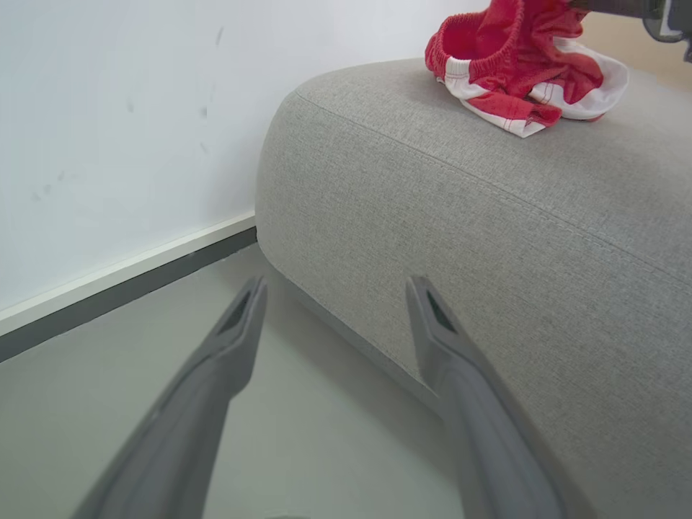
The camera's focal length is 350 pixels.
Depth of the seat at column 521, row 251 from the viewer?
about 275 millimetres

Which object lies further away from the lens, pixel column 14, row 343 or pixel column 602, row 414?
pixel column 14, row 343

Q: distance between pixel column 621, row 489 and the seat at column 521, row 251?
about 225 millimetres

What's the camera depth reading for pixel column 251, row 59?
about 487 millimetres

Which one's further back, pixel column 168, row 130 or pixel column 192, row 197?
pixel column 192, row 197

